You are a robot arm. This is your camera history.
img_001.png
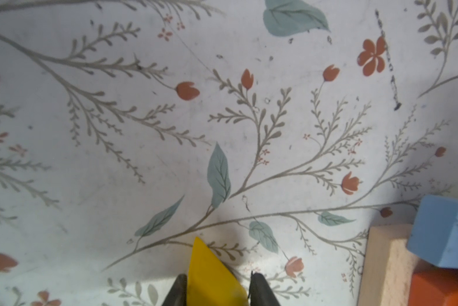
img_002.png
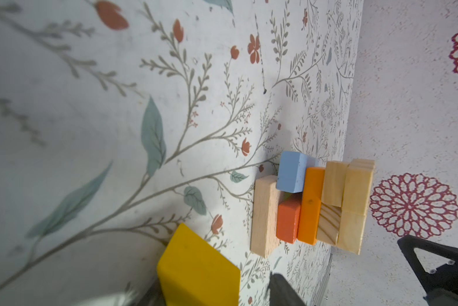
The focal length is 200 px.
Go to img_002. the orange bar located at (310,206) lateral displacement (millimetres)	right 72
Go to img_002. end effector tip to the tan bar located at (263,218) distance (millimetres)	72
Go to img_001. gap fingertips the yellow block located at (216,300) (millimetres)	17
